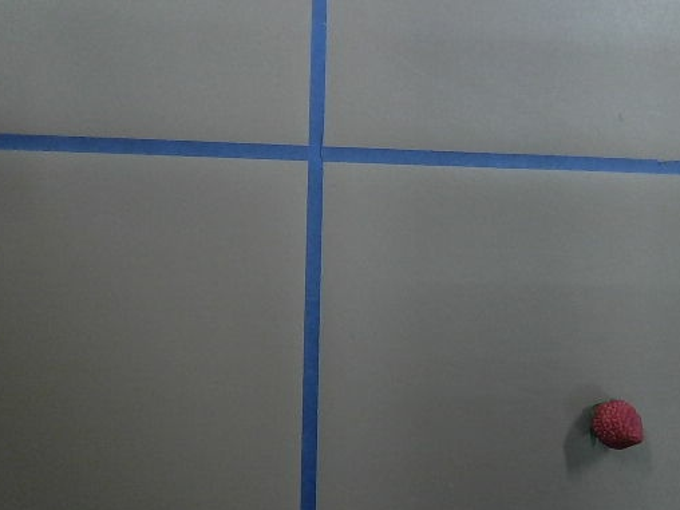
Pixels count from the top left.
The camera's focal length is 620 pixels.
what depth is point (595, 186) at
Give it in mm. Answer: 411
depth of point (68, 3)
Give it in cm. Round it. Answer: 39
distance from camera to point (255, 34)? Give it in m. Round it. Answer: 0.40
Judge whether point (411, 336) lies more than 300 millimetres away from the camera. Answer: Yes
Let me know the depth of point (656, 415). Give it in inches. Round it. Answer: 16
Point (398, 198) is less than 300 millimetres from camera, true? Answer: No
